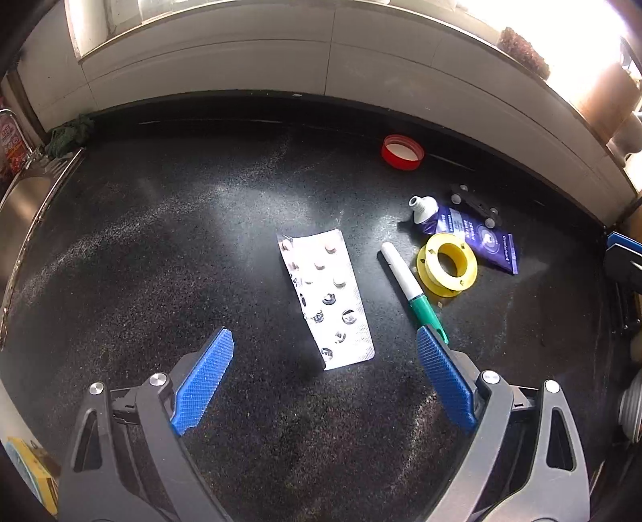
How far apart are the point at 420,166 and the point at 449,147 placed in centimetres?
5.6

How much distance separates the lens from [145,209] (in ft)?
0.69

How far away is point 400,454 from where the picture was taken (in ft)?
0.45

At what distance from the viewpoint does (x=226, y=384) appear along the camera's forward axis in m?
0.15

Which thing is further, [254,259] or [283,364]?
[254,259]

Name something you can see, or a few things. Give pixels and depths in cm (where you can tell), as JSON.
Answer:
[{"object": "steel sink", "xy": [24, 200]}, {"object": "yellow spool", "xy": [447, 264]}, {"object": "white-and-green pen", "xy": [413, 292], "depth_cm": 18.5}, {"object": "blue tube", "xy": [474, 237], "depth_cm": 21.4}, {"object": "red lid", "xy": [402, 151], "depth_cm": 26.4}, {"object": "black countertop", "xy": [160, 249], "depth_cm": 19.3}]

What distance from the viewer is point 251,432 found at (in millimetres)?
139

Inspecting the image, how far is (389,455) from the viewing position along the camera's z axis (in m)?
0.14

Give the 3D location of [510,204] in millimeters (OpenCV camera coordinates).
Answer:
(266, -78, 267)

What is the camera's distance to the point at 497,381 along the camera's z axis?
0.208 feet

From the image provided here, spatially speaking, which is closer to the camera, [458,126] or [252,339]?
[252,339]

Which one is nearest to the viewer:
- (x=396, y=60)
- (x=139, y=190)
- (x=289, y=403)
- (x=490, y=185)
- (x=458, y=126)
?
(x=289, y=403)

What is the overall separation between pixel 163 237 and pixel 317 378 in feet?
0.61

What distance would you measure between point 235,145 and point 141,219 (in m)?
0.14

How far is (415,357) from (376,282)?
7.0cm

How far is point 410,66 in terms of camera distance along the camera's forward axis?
199mm

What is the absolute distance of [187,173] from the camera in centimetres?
23.6

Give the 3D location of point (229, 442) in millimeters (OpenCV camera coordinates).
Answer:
(-67, 132, 133)
